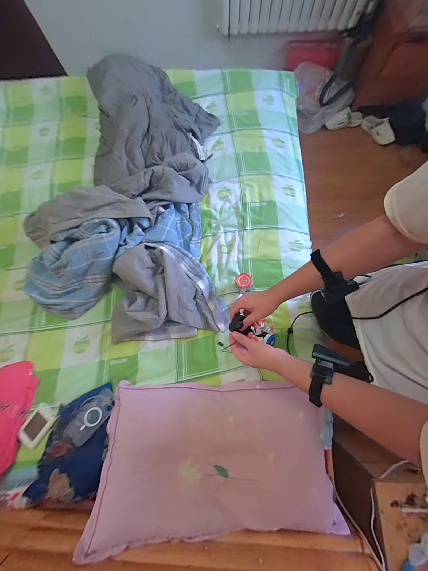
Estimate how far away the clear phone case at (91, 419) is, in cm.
69.6
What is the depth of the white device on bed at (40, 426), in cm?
70.8
